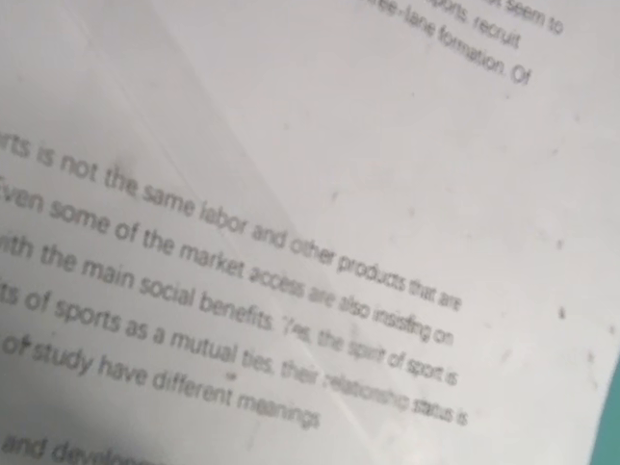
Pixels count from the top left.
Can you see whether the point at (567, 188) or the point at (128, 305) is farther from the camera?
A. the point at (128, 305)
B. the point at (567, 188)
B
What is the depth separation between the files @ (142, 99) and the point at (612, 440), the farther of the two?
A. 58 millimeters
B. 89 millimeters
A
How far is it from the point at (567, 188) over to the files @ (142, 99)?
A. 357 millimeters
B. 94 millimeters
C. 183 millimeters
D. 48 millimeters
B
